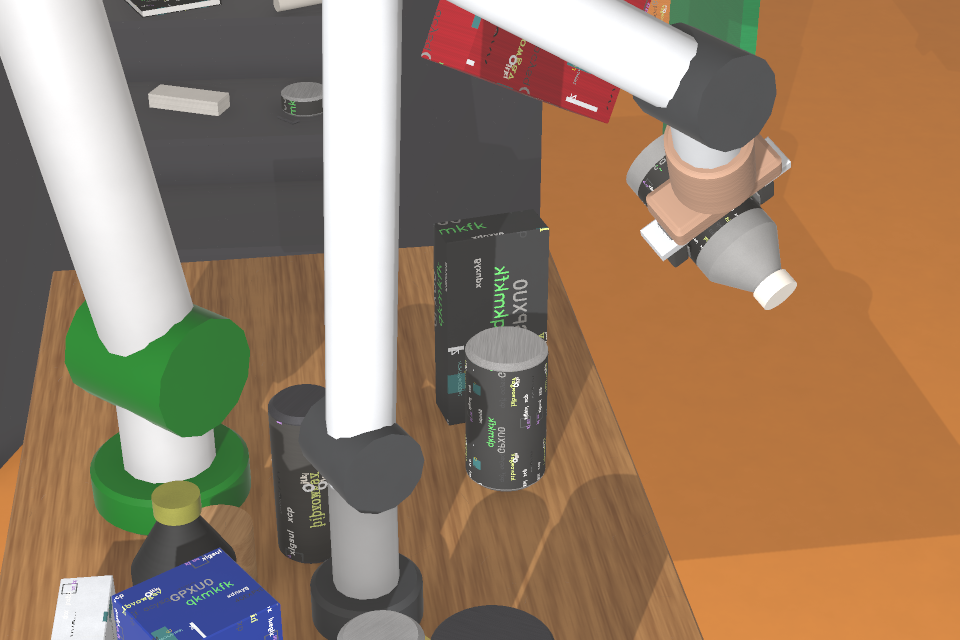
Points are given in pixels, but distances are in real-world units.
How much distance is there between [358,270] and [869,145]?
2.97 meters

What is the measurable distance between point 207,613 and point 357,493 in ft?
0.67

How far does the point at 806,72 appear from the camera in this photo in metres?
4.20

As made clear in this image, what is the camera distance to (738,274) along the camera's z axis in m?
1.18

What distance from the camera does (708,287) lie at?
3200 mm

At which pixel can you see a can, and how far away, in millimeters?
[297,479], 1197 millimeters

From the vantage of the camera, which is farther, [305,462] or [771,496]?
[771,496]

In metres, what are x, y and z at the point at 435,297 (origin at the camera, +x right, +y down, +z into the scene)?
(-0.038, -0.019, 1.378)

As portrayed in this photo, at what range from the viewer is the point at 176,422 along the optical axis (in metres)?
1.22

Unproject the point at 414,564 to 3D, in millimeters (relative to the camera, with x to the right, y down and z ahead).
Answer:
(-48, 179, 1188)

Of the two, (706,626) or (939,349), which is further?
(939,349)

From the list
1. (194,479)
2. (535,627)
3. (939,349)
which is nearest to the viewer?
(535,627)

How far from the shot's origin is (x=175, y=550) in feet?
3.32

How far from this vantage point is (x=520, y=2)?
947 mm

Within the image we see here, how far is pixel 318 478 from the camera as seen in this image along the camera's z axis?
1.20 metres

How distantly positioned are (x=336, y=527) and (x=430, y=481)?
21.4 cm

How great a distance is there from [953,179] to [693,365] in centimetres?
104.3

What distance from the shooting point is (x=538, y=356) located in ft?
4.17
